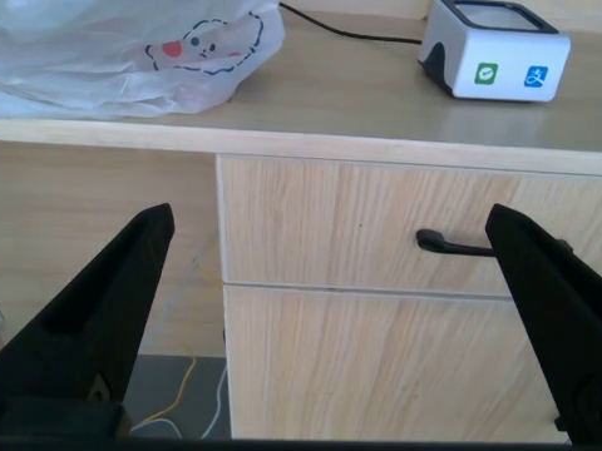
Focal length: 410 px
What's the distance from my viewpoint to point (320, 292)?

~36.7cm

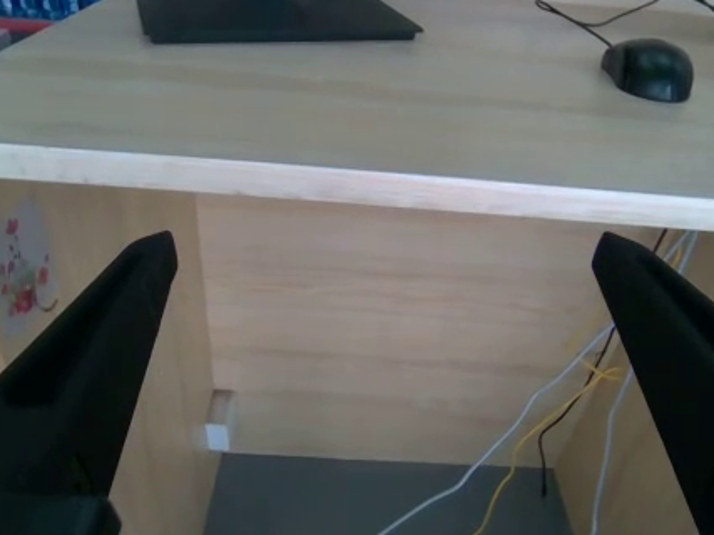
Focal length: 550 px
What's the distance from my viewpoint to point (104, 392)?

~9.0cm

